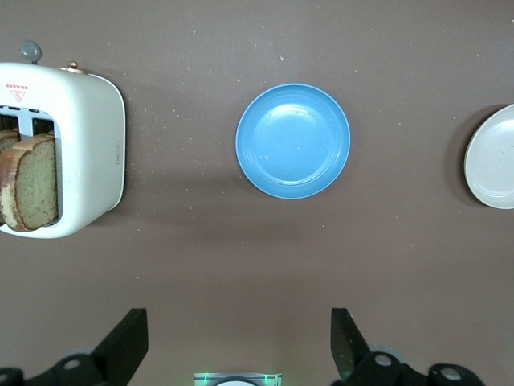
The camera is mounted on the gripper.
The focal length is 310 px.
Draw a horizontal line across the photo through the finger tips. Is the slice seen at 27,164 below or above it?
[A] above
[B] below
A
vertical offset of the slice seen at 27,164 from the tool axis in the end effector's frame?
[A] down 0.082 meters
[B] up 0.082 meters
B
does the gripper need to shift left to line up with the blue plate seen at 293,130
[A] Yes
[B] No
B
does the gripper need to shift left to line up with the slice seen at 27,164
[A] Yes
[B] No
A
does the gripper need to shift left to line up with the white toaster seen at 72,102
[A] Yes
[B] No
A
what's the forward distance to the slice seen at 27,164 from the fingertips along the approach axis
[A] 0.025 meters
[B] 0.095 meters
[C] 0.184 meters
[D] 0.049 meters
C
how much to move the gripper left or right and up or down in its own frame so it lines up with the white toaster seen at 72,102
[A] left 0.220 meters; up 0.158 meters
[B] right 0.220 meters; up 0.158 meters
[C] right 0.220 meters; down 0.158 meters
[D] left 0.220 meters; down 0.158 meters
A
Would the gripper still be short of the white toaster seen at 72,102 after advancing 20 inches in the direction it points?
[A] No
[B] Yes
A
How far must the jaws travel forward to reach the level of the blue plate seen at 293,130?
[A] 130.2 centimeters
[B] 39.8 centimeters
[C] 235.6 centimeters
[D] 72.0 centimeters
B
